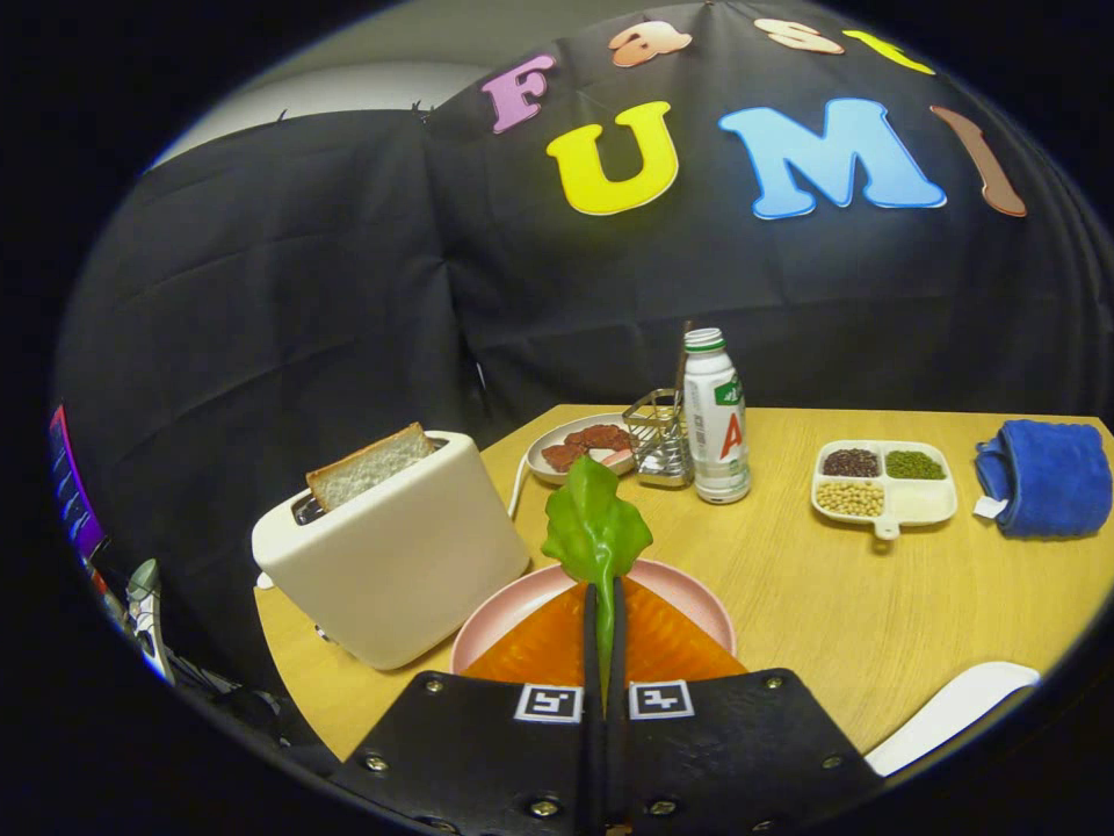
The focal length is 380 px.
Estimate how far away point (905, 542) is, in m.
0.25
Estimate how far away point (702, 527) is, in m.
0.36
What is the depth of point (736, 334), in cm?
62.8
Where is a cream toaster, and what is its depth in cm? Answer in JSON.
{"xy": [399, 564], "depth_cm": 23.0}
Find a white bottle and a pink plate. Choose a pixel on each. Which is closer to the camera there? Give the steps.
White bottle: at (715, 418), depth ≈ 34.8 cm
Pink plate: at (691, 591), depth ≈ 25.3 cm
Compare the depths: 25.3 < 34.8
Closer: pink plate
